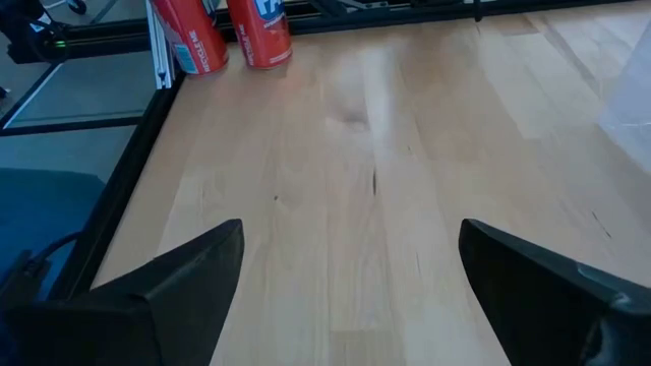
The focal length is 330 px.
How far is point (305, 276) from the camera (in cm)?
24.6
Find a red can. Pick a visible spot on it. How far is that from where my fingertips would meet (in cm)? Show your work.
Where the fingertips would meet: pixel (356, 240), depth ≈ 10.9 cm
Red can: pixel (195, 40), depth ≈ 39.0 cm
Ahead = object depth − fingertip depth = 39.0 − 10.9 = 28.1 cm
Right of the fingertips ≈ -16.3 cm
Down from the fingertips ≈ -18.9 cm
Straight-line distance = √(ahead² + right² + down²) = √(28.1² + (-16.3)² + (-18.9)²) = 37.6 cm
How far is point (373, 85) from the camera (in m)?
0.39
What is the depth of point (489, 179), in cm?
28.5
